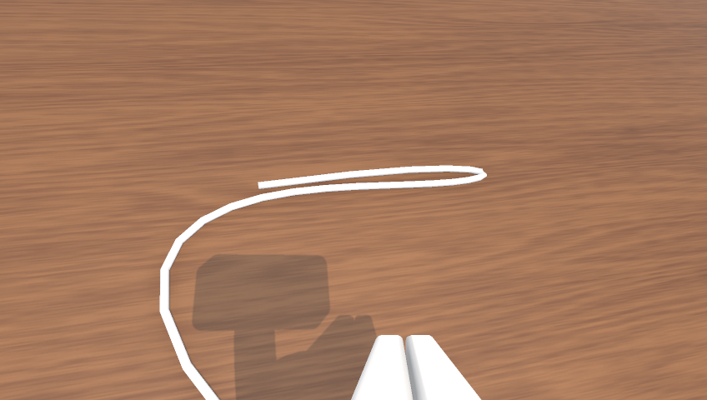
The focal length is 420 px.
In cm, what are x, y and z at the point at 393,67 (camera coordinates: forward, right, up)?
(26.0, 2.4, 8.1)

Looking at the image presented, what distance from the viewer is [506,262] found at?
193mm

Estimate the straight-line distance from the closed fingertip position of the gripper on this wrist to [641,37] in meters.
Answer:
0.338

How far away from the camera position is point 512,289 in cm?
18.6

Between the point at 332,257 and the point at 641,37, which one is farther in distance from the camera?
the point at 641,37

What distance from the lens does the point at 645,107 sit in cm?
27.3

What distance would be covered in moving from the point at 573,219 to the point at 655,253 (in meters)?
0.042

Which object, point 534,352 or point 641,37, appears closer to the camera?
point 534,352

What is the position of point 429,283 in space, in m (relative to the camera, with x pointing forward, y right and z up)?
(0.182, 0.033, -0.036)

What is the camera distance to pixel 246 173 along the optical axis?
0.658ft

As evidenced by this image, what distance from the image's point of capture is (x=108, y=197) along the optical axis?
0.602ft

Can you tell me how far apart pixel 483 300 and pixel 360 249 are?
0.186ft

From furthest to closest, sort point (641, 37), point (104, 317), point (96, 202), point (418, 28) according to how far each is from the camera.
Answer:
1. point (641, 37)
2. point (418, 28)
3. point (96, 202)
4. point (104, 317)

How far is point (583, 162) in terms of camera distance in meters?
0.236

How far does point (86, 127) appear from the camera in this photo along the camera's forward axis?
20.2cm

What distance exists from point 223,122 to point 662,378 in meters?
0.226

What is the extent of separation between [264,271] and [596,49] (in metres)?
0.281

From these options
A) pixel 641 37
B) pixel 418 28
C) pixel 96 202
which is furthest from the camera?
pixel 641 37

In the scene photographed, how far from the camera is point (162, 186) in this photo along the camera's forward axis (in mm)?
190

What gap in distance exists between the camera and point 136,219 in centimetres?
17.9

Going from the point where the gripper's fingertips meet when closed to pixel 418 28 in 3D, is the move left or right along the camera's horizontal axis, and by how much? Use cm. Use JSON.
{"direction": "right", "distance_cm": 3.2}

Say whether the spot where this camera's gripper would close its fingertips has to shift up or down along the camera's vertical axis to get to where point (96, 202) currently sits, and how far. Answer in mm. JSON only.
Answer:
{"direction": "up", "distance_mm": 36}

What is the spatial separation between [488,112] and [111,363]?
22.1cm

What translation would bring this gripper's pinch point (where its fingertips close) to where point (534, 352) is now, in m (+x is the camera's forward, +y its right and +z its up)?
(0.067, 0.061, -0.025)

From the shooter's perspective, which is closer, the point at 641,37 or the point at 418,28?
the point at 418,28

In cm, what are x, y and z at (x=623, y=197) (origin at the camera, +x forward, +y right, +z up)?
(22.5, 14.3, 0.1)

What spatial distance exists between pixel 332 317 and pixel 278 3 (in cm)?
21.3
